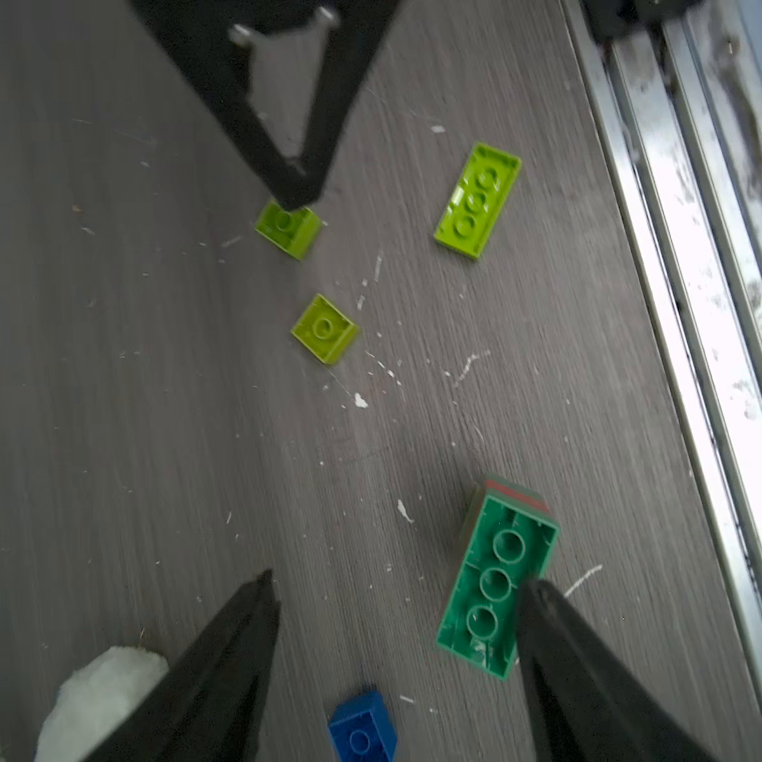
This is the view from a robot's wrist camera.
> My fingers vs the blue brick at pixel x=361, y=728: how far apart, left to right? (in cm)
left: 1.6 centimeters
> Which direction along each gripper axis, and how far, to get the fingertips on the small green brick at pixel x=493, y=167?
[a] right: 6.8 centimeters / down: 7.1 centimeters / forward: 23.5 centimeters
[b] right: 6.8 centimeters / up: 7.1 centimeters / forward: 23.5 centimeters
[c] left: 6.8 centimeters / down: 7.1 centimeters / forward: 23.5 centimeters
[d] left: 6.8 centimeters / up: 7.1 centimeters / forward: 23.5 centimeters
b
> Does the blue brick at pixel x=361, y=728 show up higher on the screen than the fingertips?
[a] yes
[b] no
b
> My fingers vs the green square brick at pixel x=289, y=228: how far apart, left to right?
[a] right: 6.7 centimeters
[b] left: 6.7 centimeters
b
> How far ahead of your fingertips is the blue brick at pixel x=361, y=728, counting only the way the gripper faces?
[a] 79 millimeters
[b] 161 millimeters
a
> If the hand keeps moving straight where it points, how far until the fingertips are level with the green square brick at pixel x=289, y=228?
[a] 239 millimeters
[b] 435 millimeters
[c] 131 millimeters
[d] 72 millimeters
a
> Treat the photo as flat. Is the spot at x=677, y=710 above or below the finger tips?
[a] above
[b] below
b
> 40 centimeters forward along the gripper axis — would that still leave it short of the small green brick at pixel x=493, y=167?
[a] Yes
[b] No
b
